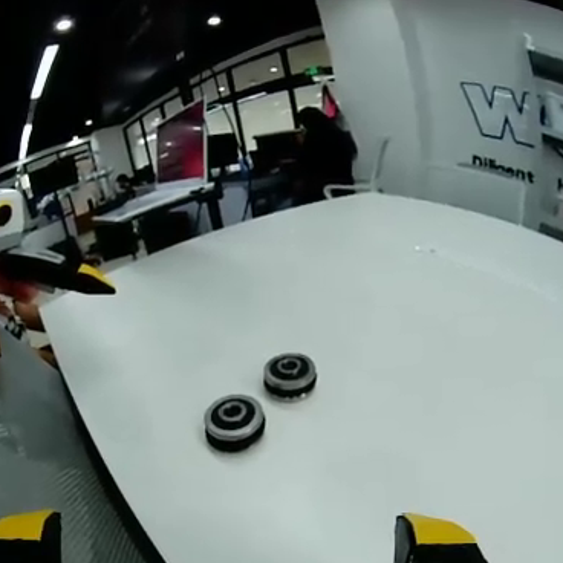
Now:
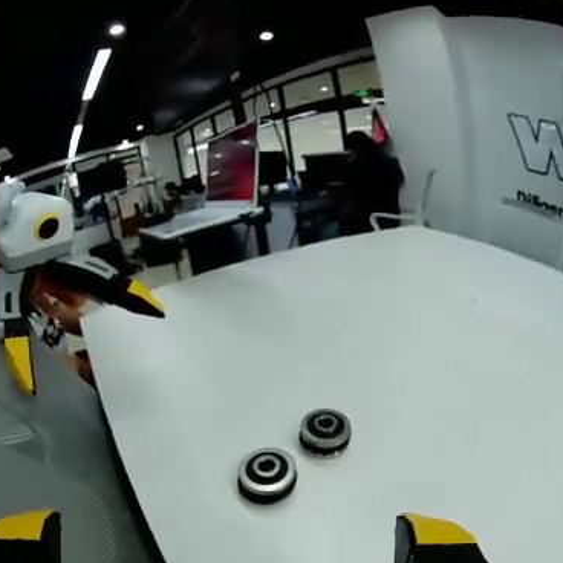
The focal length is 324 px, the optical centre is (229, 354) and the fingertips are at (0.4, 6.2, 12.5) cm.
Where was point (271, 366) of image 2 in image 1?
[230, 324]
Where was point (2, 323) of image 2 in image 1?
out of view
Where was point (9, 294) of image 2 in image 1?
out of view
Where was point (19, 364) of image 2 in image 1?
out of view
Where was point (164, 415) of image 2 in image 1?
[124, 382]
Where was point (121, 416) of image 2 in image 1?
[83, 388]
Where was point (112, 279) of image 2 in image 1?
[63, 263]
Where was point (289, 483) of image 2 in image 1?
[257, 427]
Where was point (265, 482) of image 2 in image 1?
[232, 428]
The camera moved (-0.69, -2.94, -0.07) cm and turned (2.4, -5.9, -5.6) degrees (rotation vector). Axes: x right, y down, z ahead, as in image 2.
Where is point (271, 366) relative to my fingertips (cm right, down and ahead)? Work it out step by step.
Match in image 1: (230, 324)
Lens distortion: small
With the camera's turn undone = (230, 324) rotated by (-2.4, 5.9, 5.6) degrees = (266, 339)
Shift in y = 339 − 366 = -27 px
Pixels from centre = 339 − 354 = -15 px
Depth = (focal length × move down − pixels from centre × move ahead) ÷ shift = (324 × (-2.94) − (-15) × (-0.07)) ÷ (-27) = (-952.56 − 1.05) ÷ (-27) = -953.61 ÷ (-27) = 35.3 cm
Right of the camera = (x − centre x) × depth ÷ focal length = (271 − 229) × 35.3 ÷ 324 = 4.6 cm
Down from the camera = (y − centre y) × depth ÷ focal length = (366 − 354) × 35.3 ÷ 324 = 1.3 cm
Offset = (right, down, depth) − fingertips = (4.6, 1.3, 35.3) − (0.4, 6.2, 12.5) = (4.2, -4.9, 22.8) cm
Between the fingers? no
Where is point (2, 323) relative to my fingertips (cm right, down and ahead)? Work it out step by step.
Match in image 1: out of view, so can't triangulate
Depth ≈ 22.5 cm
Right of the camera ≈ -19.2 cm
Down from the camera ≈ -2.7 cm
Offset = (right, down, depth) − fingertips = (-19.2, -2.7, 22.5) − (0.4, 6.2, 12.5) = (-19.6, -8.9, 10.0) cm
Between the fingers? no
